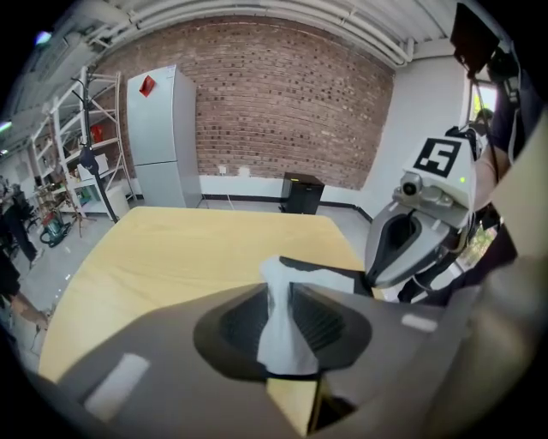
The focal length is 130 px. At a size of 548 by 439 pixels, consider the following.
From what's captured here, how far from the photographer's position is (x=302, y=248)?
0.269 metres

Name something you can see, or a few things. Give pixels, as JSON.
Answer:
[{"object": "tissue", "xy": [280, 330]}]

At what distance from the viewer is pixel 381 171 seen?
5.476ft

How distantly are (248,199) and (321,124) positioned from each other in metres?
1.452

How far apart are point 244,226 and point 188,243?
127 mm

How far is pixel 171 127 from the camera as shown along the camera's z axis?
0.755 meters

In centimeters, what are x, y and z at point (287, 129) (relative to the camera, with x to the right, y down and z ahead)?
(12.4, -112.6, 142.3)

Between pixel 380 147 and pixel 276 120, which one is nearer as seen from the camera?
pixel 276 120

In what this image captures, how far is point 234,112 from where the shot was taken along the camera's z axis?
4.021 ft

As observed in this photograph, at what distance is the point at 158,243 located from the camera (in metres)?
0.209

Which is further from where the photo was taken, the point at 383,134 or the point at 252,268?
the point at 383,134

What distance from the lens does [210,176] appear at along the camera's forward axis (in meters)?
1.625

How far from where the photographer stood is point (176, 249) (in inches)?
8.34

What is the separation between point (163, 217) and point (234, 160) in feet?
5.017

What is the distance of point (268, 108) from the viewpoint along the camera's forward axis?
49.22 inches

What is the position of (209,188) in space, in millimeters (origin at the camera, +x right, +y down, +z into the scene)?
(-978, -445, 1710)

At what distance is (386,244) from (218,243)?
10.99 inches
